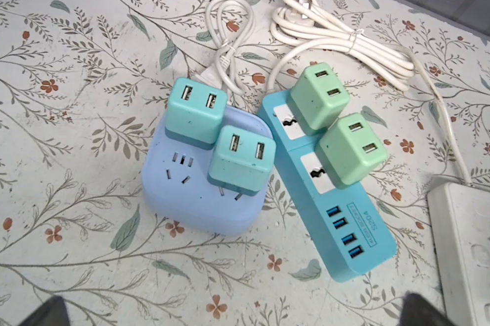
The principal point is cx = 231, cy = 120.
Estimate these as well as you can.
Q: Give the coordinates of the plug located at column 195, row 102 relative to where the fingertips meet when the gripper is closed, in cm, camera axes x right, y down, z forward.
A: (-2.6, -6.5, 14.1)
